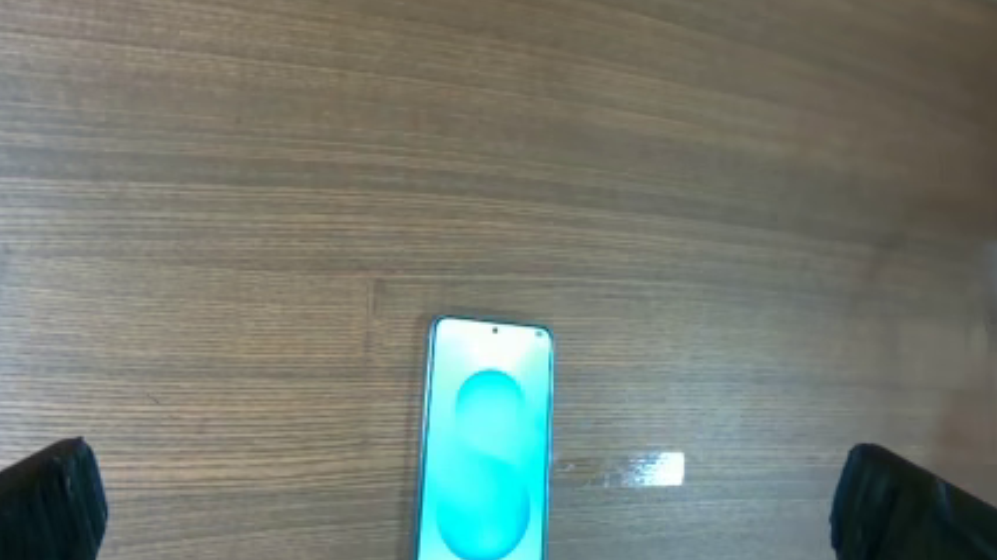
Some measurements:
[INFO] the phone at pixel x=486, y=425 observed depth: 39 centimetres.
